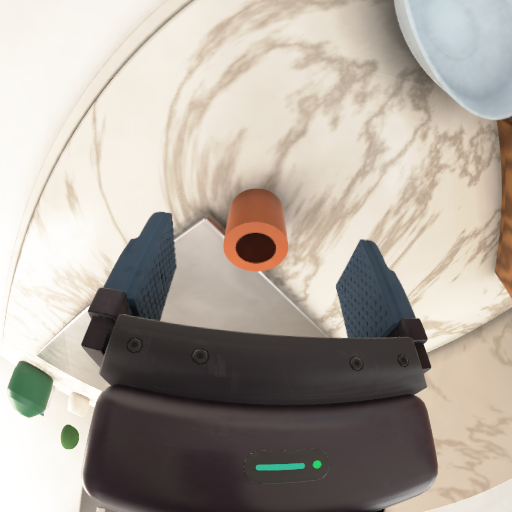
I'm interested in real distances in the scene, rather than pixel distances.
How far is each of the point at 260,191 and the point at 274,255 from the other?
0.181 feet

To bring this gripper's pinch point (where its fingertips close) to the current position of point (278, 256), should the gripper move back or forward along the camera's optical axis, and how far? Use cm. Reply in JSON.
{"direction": "forward", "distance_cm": 5.8}

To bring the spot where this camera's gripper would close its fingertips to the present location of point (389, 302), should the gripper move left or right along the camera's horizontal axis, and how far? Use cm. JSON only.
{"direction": "right", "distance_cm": 5.1}

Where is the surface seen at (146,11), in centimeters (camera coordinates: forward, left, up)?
(12.4, 9.2, 20.6)

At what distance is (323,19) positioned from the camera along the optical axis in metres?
0.111

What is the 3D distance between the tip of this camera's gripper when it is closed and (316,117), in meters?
0.113

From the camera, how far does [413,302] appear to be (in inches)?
12.40

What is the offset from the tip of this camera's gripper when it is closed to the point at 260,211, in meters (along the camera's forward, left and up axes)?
(0.047, 0.001, 0.031)

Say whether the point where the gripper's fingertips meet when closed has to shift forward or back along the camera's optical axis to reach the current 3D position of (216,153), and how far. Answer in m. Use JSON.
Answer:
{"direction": "forward", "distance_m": 0.053}

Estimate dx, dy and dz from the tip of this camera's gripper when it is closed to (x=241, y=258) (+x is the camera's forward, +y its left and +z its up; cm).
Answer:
(7.6, 1.6, -0.3)

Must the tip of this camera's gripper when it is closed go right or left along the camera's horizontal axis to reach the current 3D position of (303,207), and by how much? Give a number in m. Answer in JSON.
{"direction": "right", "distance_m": 0.038}

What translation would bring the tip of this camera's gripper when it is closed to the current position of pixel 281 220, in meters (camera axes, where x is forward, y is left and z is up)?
(0.055, -0.015, 0.025)

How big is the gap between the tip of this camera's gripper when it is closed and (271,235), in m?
0.047

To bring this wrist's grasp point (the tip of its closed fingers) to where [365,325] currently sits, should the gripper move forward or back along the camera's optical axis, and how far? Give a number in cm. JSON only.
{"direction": "back", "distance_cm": 2.7}

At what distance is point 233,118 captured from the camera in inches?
6.50

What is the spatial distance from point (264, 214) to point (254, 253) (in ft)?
0.160

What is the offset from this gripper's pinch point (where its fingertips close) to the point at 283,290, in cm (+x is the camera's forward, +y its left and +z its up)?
(15.0, -2.7, -4.0)

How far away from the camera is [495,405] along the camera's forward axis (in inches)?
10.59

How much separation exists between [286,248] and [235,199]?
0.203ft

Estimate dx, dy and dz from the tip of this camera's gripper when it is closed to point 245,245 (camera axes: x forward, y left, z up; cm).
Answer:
(9.0, 1.4, 0.8)
